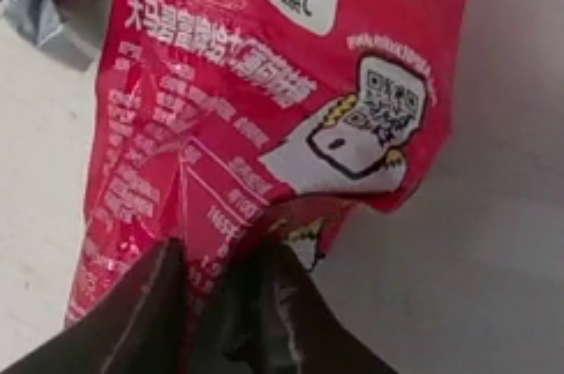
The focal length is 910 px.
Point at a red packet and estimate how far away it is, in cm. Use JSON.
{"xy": [278, 58], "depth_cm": 12.4}
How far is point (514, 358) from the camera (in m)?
0.141
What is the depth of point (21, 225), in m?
0.205
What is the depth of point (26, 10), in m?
0.167
